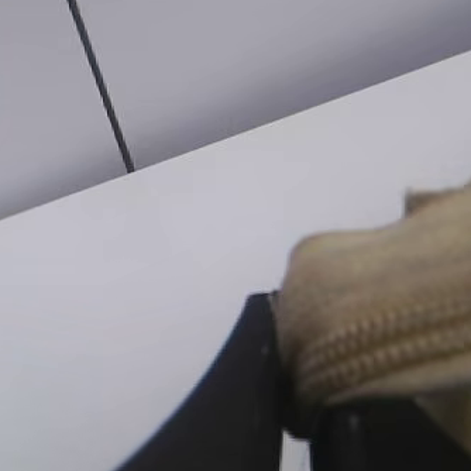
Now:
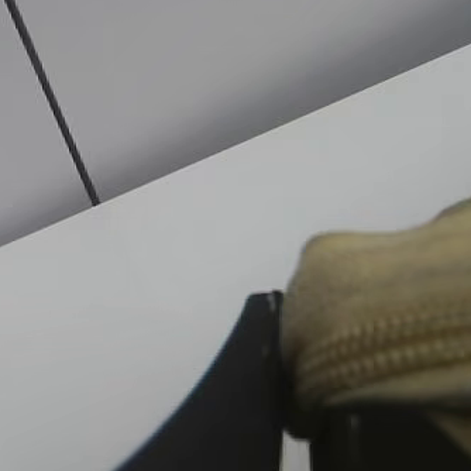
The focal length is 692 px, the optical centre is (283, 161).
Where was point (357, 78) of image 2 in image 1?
[395, 64]
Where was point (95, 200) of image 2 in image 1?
[129, 167]
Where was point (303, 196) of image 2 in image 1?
[336, 174]
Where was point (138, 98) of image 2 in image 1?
[178, 70]
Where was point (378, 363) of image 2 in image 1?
moved
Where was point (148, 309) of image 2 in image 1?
[178, 274]
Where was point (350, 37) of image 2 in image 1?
[391, 22]
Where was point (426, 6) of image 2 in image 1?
out of view
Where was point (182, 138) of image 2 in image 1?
[218, 114]
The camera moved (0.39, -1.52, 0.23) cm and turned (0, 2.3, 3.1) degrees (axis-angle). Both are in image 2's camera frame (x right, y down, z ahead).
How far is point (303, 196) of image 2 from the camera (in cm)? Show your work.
Same point in image 1: (336, 174)
Lens distortion: small
Without the rotation = (336, 174) rotated by (0, -2.3, -3.1) degrees = (309, 172)
Shift in y = 172 - 196 = -24 px
Pixels from centre = 172 - 161 = 11 px
Depth = (focal length * move down - pixels from centre * move ahead) / shift = (692 * (-1.52) - 11 * 0.23) / (-24) = (-1051.84 - 2.53) / (-24) = -1054.37 / (-24) = 43.9 cm
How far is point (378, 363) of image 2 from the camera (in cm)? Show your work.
Same point in image 1: it moved, so can't triangulate
Depth by eye ~ 8.7 cm
